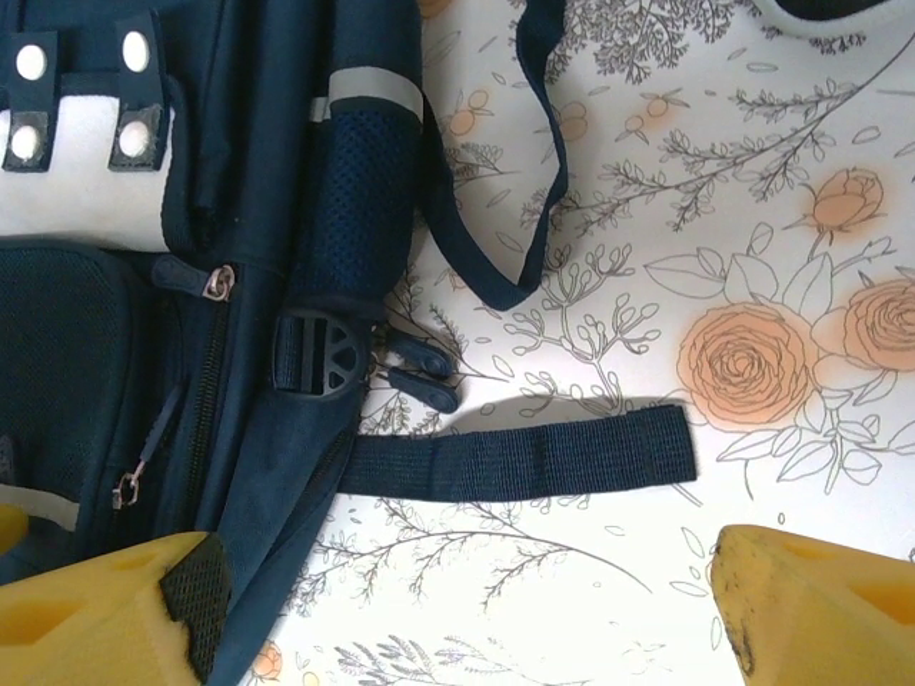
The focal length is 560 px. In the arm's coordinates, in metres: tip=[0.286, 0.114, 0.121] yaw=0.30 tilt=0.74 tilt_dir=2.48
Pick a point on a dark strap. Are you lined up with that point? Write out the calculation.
Dark strap: pixel (639, 449)
Where the gripper would land, going straight down: (615, 488)
Error right in the image ~ 0.009 m
Error up in the image ~ 0.013 m
Image right, in the arm's axes = (cos(yaw), sin(yaw)) = (cos(0.30), sin(0.30)) = (0.955, 0.296)
Image up, in the arm's axes = (-sin(yaw), cos(yaw)) = (-0.296, 0.955)
Move = error right * image right + error up * image up = 0.009 * (0.955, 0.296) + 0.013 * (-0.296, 0.955) = (0.005, 0.015) m
New position = tip + move = (0.286, 0.114) + (0.005, 0.015) = (0.291, 0.129) m
Distance to move = sqrt(0.005**2 + 0.015**2) = 0.016 m
Lined up (within 0.02 m)? 0.016 < 0.02, so yes
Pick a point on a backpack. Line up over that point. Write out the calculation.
Backpack: pixel (223, 163)
Where the gripper would land, going straight down: (615, 488)
Error right in the image ~ -0.122 m
Error up in the image ~ 0.119 m
Image right, in the arm's axes = (cos(yaw), sin(yaw)) = (cos(0.30), sin(0.30)) = (0.955, 0.296)
Image up, in the arm's axes = (-sin(yaw), cos(yaw)) = (-0.296, 0.955)
Move = error right * image right + error up * image up = -0.122 * (0.955, 0.296) + 0.119 * (-0.296, 0.955) = (-0.152, 0.078) m
New position = tip + move = (0.286, 0.114) + (-0.152, 0.078) = (0.134, 0.192) m
Distance to move = sqrt((-0.152)**2 + 0.078**2) = 0.171 m
Lined up before the move (within 0.02 m)? 0.171 >= 0.02, so no
